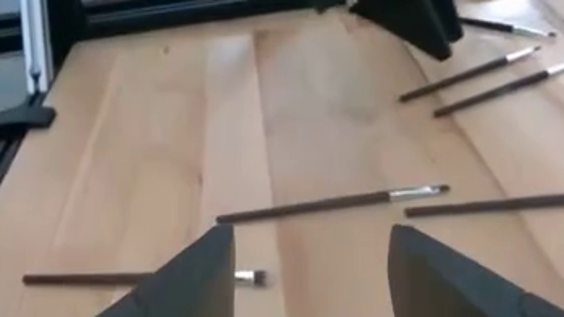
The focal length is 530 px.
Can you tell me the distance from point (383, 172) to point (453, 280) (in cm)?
26.4

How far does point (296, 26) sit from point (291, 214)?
274mm

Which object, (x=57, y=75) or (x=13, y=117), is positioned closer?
(x=13, y=117)

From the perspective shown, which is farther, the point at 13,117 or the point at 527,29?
the point at 527,29

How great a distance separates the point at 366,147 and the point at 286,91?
0.335 ft

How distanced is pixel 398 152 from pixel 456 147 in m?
0.039

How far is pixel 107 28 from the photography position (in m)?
0.568

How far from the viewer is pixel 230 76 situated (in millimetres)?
467

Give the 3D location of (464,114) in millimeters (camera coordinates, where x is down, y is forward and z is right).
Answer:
(-32, 384, 132)

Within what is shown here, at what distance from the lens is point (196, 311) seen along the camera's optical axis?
6.7 centimetres

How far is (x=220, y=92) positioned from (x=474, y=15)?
0.263 meters

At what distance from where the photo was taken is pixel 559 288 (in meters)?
0.257

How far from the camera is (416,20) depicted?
0.358 m

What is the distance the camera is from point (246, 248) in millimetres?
299

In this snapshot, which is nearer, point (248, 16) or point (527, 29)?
point (527, 29)

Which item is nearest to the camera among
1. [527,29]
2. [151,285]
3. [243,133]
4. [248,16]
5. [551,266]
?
[151,285]

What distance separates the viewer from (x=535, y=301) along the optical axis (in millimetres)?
74

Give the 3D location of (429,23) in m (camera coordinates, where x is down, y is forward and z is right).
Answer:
(-0.091, 0.357, 0.099)

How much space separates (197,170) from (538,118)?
9.44 inches

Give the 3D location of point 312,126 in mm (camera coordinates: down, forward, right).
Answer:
(-23, 390, 22)

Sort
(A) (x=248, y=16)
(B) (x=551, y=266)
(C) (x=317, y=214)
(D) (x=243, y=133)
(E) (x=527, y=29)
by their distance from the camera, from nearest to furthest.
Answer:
(B) (x=551, y=266) → (C) (x=317, y=214) → (D) (x=243, y=133) → (E) (x=527, y=29) → (A) (x=248, y=16)

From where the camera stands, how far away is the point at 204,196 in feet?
1.115

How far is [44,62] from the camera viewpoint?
1.612 ft
